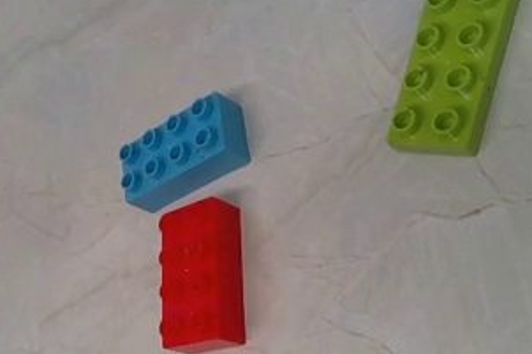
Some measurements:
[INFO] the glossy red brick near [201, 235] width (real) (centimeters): 3.5
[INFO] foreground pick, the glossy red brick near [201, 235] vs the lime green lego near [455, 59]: lime green lego
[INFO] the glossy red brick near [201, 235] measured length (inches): 2.6
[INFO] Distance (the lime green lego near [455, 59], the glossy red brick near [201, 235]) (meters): 0.120
